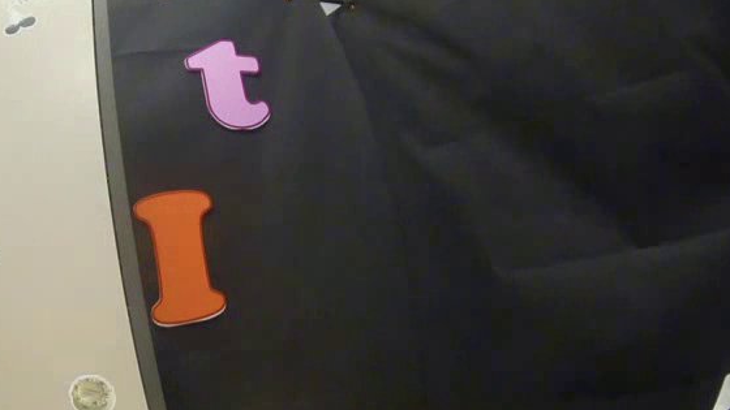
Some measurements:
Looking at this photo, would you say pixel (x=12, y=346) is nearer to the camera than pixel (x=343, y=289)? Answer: Yes
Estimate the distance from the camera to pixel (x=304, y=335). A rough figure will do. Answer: 929 mm
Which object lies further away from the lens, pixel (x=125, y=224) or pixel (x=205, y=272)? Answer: Pixel (x=205, y=272)
